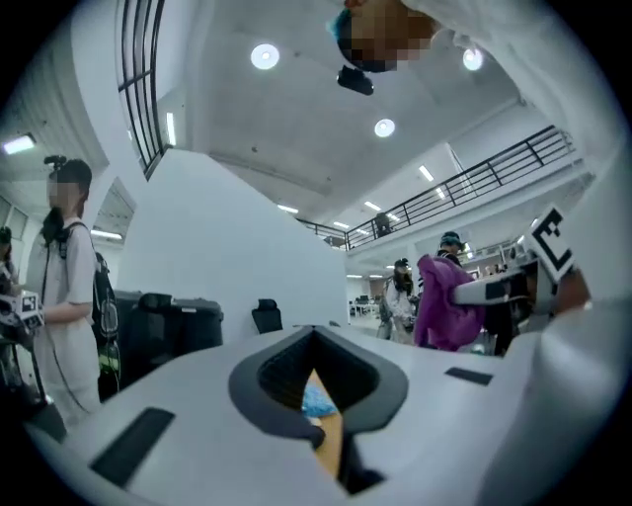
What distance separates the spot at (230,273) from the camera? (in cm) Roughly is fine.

198 cm

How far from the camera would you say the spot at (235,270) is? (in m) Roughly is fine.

2.04 m

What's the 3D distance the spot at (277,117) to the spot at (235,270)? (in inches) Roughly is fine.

195 in

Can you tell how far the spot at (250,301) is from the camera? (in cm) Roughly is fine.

205 cm

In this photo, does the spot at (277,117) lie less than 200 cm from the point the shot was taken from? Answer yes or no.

no

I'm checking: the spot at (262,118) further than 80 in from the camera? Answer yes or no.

yes

